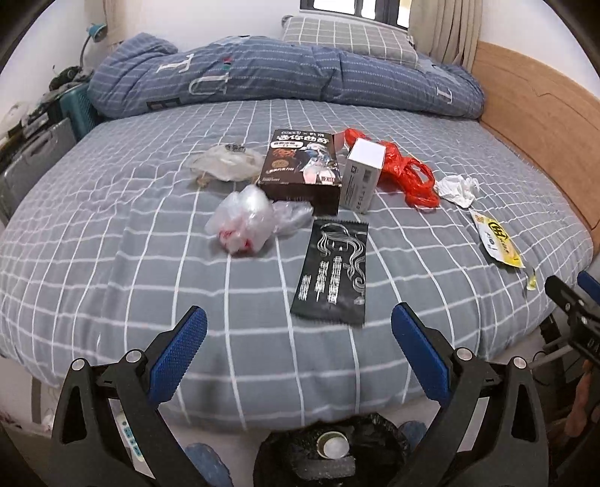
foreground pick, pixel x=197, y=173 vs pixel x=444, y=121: Pixel x=197, y=173
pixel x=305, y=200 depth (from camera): 0.25 m
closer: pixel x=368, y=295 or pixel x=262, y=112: Pixel x=368, y=295
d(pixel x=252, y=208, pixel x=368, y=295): 0.13 m
